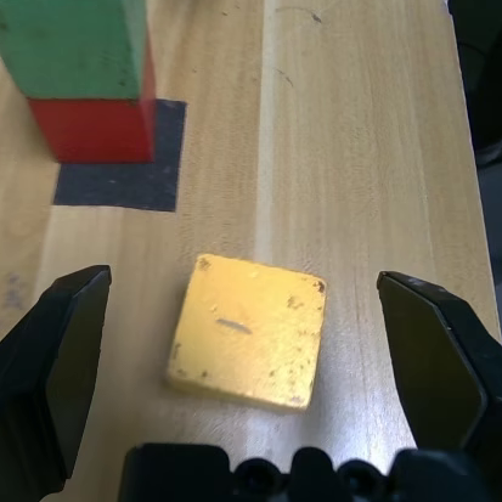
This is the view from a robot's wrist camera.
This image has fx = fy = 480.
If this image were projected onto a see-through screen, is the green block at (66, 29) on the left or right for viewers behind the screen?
right
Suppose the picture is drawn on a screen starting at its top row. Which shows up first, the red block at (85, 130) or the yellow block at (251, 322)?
the red block
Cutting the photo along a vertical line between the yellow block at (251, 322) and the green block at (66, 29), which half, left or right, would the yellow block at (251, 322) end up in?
right
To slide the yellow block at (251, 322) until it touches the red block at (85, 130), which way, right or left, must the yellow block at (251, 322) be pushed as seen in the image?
left
